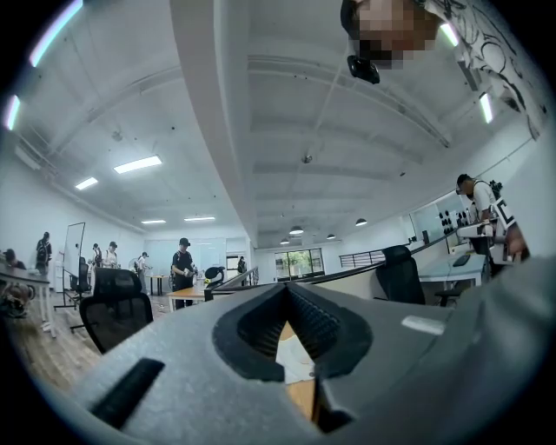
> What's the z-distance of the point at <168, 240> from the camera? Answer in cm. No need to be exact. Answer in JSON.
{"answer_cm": 429}
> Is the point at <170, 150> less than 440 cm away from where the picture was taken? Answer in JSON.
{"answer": true}
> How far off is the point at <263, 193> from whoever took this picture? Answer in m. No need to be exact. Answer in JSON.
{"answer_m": 4.33}
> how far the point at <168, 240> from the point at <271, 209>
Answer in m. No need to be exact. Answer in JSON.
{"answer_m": 4.42}
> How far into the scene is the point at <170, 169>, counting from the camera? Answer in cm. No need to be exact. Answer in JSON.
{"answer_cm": 269}
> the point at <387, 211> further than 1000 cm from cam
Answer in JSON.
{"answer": false}
